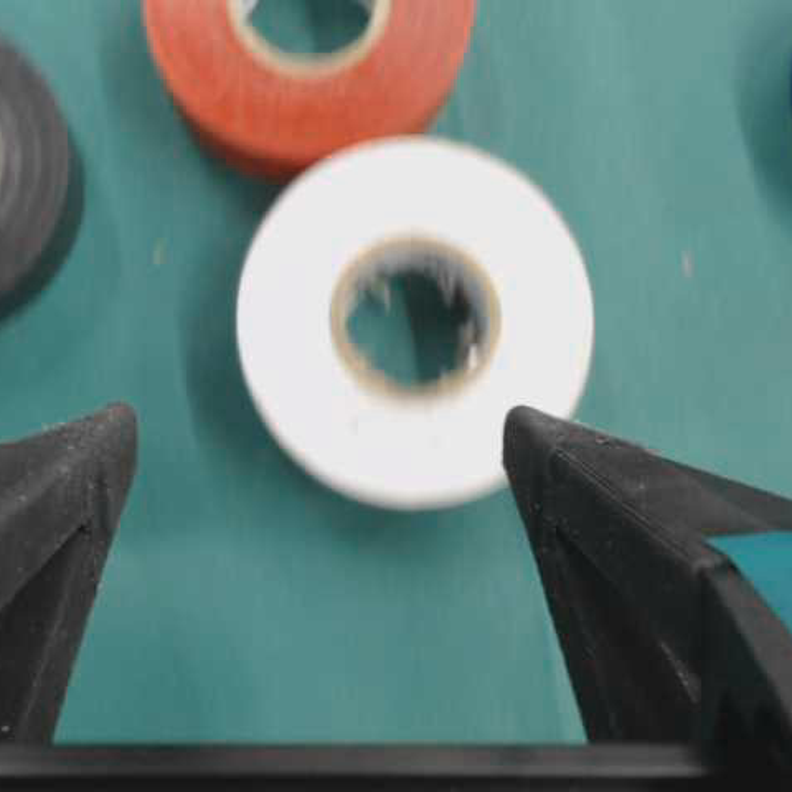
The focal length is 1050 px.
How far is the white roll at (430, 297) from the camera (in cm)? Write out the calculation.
True size: about 7.8 cm
Edge pixels: (286, 449), (536, 188)
Size in pixels = sqrt((536 - 286)^2 + (449 - 188)^2) = 361 px
Depth = focal length * true size / size in pixels = 1050 * 7.8 / 361 = 22.7 cm
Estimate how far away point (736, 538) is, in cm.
9.1
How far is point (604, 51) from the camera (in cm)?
25.3
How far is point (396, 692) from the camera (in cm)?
22.7
